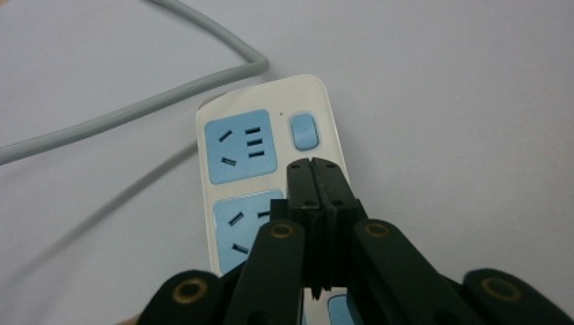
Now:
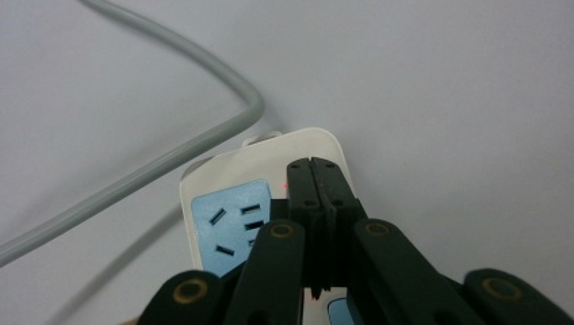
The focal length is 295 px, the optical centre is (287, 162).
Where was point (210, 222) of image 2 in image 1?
[219, 140]
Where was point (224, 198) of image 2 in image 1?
[232, 122]
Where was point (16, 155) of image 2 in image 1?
[47, 102]
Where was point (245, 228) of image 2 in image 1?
[247, 144]
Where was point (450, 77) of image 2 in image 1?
[412, 59]
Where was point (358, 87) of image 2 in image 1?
[342, 62]
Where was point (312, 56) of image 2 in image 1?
[308, 38]
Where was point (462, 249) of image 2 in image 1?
[417, 184]
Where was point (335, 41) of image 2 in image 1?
[326, 29]
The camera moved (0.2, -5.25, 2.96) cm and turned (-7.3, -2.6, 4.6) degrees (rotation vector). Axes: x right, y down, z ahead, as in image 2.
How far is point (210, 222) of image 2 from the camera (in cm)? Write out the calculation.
Match in image 1: (219, 140)
Lens distortion: small
Corrected for the turn = (219, 140) rotated by (7.3, 2.6, -4.6) degrees = (229, 107)
Disparity in y = 107 - 222 = -115 px
Pixels from centre = 107 - 162 = -55 px
Depth = (focal length * move down - pixels from centre * move ahead) / disparity = (295 * (-5.25) - (-55) * 2.96) / (-115) = (-1548.75 - (-162.8)) / (-115) = -1385.95 / (-115) = 12.1 cm
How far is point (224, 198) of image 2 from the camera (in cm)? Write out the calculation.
Match in image 1: (232, 122)
Lens distortion: small
Corrected for the turn = (232, 122) rotated by (7.3, 2.6, -4.6) degrees = (240, 87)
Disparity in y = 87 - 198 = -111 px
Pixels from centre = 87 - 162 = -75 px
Depth = (focal length * move down - pixels from centre * move ahead) / disparity = (295 * (-5.25) - (-75) * 2.96) / (-111) = (-1548.75 - (-222)) / (-111) = -1326.75 / (-111) = 12.0 cm
